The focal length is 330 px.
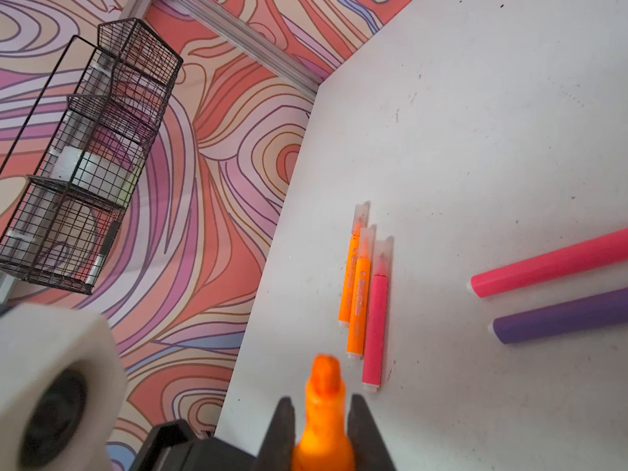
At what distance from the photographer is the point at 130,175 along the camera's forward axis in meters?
0.470

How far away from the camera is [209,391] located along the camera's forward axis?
24.92 inches

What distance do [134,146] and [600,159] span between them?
64.3cm

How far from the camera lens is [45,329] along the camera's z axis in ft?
0.239

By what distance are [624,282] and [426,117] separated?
24.7 cm

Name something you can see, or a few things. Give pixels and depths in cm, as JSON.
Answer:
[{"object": "bright orange marker pen", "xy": [325, 446], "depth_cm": 7.3}]

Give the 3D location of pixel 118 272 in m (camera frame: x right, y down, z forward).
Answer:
(-0.342, 0.060, 0.579)

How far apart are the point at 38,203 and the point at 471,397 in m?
0.618

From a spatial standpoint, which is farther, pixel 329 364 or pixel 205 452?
pixel 205 452

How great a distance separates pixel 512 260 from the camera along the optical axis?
0.753 feet

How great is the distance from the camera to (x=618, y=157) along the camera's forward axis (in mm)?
194

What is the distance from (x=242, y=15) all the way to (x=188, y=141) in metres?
0.277

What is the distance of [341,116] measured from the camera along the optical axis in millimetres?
577

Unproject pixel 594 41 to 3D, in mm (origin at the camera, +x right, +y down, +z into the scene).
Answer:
(201, -130, 230)

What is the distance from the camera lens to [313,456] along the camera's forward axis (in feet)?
0.232

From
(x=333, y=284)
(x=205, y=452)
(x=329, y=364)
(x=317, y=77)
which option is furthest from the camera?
(x=317, y=77)

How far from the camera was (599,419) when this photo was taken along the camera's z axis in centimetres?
16.6

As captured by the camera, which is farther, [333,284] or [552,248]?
[333,284]
